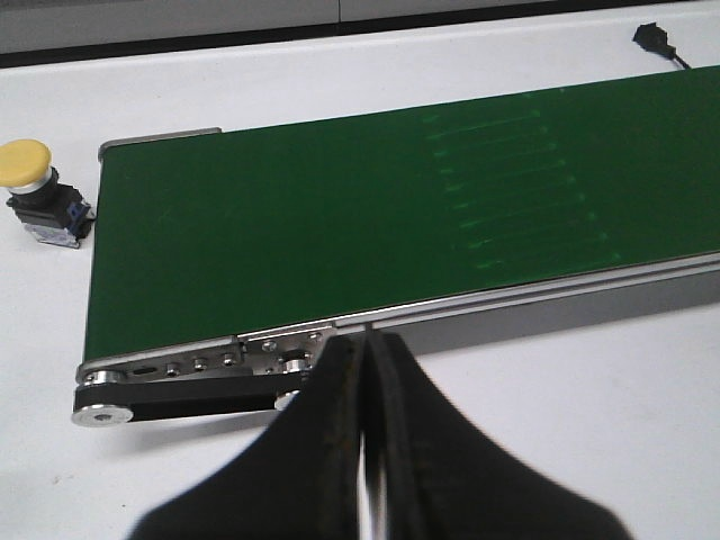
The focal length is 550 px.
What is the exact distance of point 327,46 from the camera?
532 mm

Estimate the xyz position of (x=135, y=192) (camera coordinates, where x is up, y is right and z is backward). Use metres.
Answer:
(0.032, -0.139, -0.342)

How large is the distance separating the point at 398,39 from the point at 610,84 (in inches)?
8.58

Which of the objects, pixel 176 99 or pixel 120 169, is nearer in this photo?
pixel 120 169

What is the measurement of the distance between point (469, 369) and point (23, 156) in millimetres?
313

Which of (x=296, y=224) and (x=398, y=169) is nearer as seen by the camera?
(x=296, y=224)

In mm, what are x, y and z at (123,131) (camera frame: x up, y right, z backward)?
(96, -200, -466)

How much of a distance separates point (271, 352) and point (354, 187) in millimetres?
114

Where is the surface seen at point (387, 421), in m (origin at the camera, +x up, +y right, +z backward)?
(-0.025, 0.004, -0.079)

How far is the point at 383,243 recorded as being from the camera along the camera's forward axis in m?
0.321

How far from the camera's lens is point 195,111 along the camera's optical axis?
0.480m

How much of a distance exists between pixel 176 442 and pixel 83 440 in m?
0.054

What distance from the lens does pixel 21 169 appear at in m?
0.346

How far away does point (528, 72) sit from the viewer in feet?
1.677

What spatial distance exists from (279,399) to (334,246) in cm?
9.0

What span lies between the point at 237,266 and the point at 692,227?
26.6cm

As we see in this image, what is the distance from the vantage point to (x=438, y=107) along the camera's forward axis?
1.259 feet

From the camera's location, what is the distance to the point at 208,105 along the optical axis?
485 mm

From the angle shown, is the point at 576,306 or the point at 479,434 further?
the point at 576,306

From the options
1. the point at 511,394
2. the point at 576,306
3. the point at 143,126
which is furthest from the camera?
the point at 143,126

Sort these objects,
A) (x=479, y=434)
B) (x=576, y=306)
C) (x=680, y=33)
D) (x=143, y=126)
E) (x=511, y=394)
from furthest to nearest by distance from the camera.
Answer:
(x=680, y=33) > (x=143, y=126) > (x=576, y=306) > (x=511, y=394) > (x=479, y=434)

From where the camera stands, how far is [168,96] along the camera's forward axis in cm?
49.0

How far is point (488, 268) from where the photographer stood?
311mm
